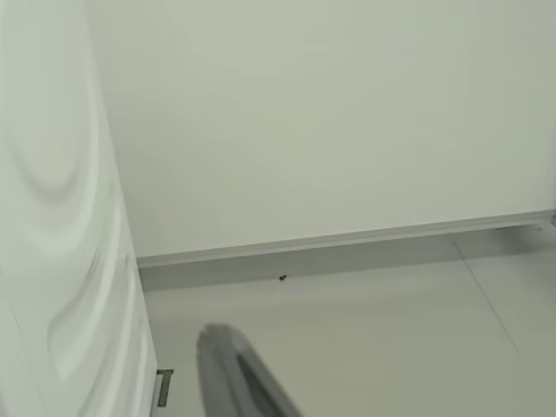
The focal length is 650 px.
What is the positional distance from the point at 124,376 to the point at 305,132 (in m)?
0.504

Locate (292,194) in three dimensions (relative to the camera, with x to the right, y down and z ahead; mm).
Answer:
(19, -20, 1114)

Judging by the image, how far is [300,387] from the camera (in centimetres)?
93.0

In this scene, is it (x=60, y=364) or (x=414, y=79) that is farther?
(x=414, y=79)

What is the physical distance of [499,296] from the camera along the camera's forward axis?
1124 millimetres

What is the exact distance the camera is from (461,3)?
1039 millimetres

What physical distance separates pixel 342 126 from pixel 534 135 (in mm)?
275

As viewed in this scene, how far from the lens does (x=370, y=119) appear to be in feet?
3.555

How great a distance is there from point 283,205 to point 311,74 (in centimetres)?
20.3

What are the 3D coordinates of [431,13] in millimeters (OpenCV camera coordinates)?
(194, -258, 1038)

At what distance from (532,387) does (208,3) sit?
665mm

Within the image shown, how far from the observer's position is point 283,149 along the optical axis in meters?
1.083

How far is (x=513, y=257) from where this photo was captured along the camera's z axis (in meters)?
1.233

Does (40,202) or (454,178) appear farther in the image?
(454,178)

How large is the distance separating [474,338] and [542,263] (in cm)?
24.7

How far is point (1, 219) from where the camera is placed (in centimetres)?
42.5

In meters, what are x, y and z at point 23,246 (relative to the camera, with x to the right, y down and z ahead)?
(-0.182, 0.024, 0.456)

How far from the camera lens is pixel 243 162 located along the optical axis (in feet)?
3.553

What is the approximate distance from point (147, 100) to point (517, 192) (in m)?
0.584

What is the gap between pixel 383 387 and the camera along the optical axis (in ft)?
3.041
